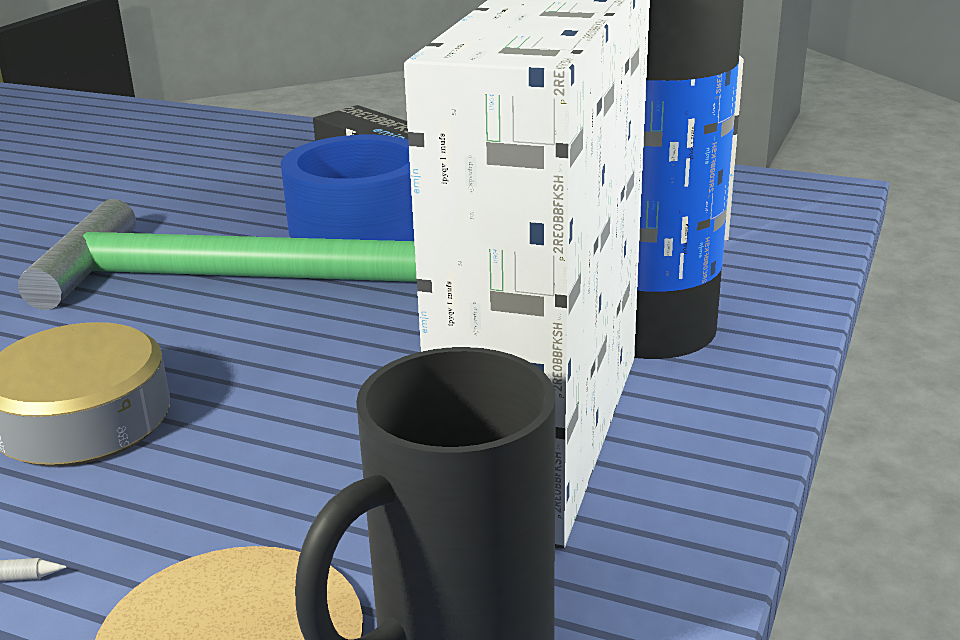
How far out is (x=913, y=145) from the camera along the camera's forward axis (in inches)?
115.53

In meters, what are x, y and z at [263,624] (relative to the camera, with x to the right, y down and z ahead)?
(-0.081, 0.114, 0.419)

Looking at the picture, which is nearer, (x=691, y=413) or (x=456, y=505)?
(x=456, y=505)

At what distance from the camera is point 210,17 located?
3401mm

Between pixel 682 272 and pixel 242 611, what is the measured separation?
0.277 m

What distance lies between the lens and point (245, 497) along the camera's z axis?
1.625ft

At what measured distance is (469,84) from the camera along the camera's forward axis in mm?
377

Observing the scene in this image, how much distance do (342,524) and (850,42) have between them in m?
3.636

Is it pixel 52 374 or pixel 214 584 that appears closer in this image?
pixel 214 584

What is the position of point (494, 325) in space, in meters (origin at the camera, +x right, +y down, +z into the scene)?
(0.005, 0.002, 0.418)

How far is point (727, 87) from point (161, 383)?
0.308m

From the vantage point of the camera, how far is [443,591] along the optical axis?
36.4cm

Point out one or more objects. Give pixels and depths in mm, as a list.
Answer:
- mug [447, 503]: 346 mm
- box [535, 202]: 390 mm

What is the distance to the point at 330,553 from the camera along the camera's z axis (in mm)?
340

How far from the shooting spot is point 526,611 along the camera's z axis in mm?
378

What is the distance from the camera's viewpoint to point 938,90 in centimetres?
331.0

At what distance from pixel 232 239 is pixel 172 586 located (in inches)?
11.49

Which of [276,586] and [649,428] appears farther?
[649,428]
